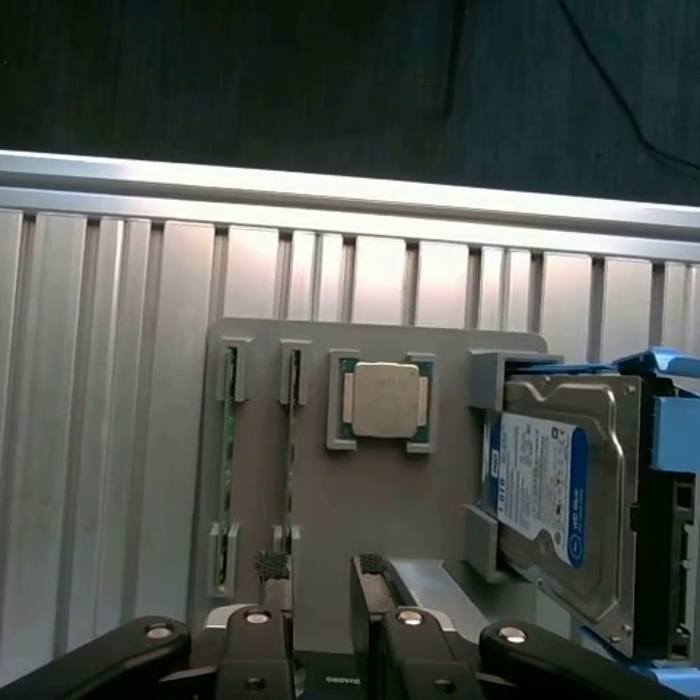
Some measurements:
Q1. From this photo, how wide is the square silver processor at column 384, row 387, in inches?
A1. The square silver processor at column 384, row 387: about 1.7 in.

